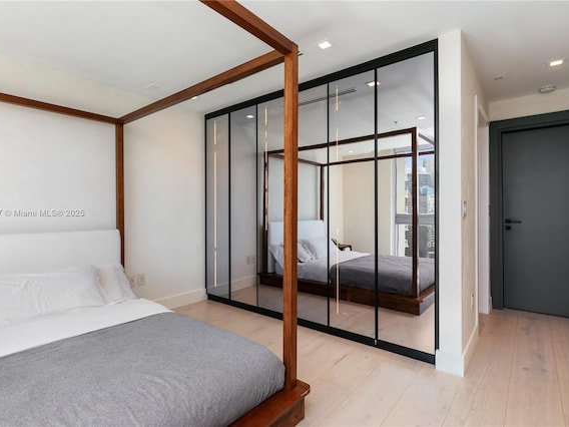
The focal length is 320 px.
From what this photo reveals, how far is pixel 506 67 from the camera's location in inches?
109

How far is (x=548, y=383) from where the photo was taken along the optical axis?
215 cm

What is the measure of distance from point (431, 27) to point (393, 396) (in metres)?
2.42

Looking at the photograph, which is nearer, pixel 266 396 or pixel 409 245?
pixel 266 396

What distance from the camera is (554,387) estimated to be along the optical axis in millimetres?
2102

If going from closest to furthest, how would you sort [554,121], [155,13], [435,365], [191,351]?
[191,351]
[155,13]
[435,365]
[554,121]

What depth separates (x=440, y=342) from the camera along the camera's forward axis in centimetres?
234

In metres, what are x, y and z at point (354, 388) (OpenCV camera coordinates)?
(0.45, 1.14, 2.08)

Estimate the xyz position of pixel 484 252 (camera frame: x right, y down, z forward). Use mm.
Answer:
(2227, 431, 3617)

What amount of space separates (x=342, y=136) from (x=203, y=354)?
6.97ft

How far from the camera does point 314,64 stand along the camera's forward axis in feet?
8.89

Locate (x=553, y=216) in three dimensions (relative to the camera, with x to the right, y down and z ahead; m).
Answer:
(2.90, 0.03, 3.52)

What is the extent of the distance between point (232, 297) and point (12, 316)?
2187mm

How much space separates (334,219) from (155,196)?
6.56 ft

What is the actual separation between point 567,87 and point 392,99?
2.10 m

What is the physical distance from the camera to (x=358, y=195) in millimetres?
2854

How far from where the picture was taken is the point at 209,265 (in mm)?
4039

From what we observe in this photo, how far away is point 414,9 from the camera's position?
1.98 meters

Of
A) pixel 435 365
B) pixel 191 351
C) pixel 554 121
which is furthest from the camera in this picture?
pixel 554 121

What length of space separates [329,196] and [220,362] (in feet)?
6.18

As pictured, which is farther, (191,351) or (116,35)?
(116,35)

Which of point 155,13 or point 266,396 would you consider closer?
point 266,396

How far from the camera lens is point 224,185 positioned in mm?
3859
